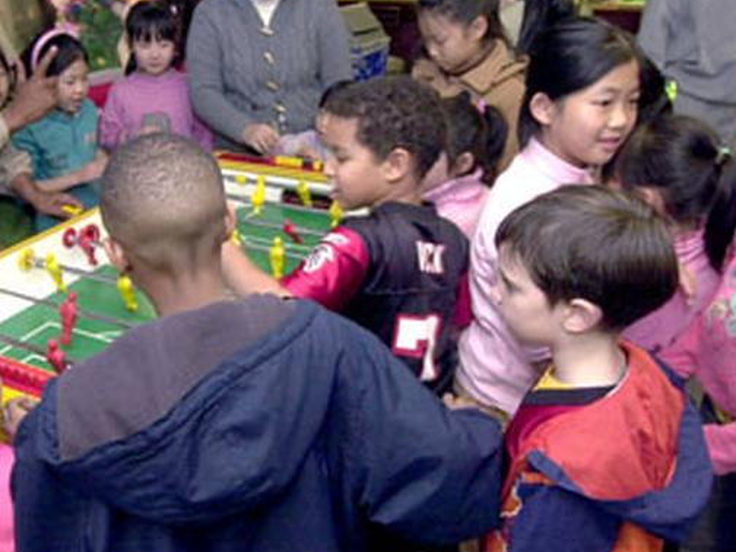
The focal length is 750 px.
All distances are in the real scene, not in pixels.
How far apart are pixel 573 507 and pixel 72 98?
2224 mm

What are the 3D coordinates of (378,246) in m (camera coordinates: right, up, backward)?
(0.02, 0.06, -1.42)

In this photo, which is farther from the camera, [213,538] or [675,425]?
[675,425]

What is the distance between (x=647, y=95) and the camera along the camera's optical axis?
73.1 inches

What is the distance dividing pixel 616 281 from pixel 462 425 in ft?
0.99

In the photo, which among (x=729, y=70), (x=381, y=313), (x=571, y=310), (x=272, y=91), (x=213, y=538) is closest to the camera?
(x=213, y=538)

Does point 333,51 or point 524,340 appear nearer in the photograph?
point 524,340

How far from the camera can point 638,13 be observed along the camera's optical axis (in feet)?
18.4

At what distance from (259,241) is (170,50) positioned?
114 cm

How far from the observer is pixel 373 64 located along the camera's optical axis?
5345 mm

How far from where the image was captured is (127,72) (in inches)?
115

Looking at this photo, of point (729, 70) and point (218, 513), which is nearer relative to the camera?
point (218, 513)

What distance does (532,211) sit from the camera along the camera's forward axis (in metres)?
1.12

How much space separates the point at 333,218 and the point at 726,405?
1072 millimetres

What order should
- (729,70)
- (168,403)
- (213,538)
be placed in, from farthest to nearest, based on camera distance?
1. (729,70)
2. (213,538)
3. (168,403)

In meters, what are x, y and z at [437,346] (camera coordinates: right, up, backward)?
(0.14, -0.14, -1.56)

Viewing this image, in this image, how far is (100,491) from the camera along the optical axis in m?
0.76

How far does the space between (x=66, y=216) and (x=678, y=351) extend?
1746 mm

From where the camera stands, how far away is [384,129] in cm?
150

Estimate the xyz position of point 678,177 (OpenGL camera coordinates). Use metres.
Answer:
(0.62, 0.20, -1.57)

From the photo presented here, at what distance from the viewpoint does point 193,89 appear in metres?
2.62

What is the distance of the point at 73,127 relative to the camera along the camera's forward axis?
259 cm

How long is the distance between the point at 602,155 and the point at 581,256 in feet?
1.85
